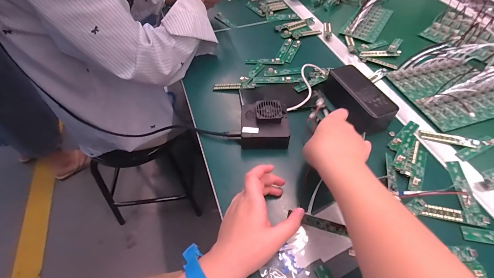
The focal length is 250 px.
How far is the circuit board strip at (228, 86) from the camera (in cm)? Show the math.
Edge pixels: (213, 87), (241, 86)
Actual span ≈ 5.5 cm
Apparent span = √((241 - 213)² + (87 - 86)²) = 28 px
Depth = focal length · actual span / apparent span = 250 · 5.5 / 28 = 49.1 cm
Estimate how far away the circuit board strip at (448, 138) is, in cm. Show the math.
Edge pixels: (417, 134), (480, 144)
Actual span ≈ 10.6 cm
Apparent span = √((480 - 417)² + (144 - 134)²) = 64 px
Depth = focal length · actual span / apparent span = 250 · 10.6 / 64 = 41.4 cm
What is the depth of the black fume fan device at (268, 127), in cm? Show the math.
Edge pixels: (240, 125), (288, 125)
Actual span ≈ 7.8 cm
Apparent span = 288 - 240 = 48 px
Depth = focal length · actual span / apparent span = 250 · 7.8 / 48 = 40.6 cm
